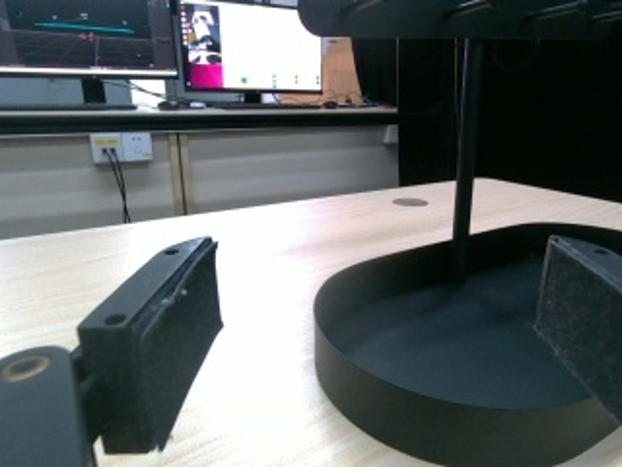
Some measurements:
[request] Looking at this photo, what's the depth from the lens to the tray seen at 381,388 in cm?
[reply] 16.2 cm
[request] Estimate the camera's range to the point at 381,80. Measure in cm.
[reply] 173.1 cm
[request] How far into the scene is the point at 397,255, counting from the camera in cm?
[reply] 28.4 cm
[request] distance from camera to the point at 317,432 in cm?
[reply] 17.9 cm
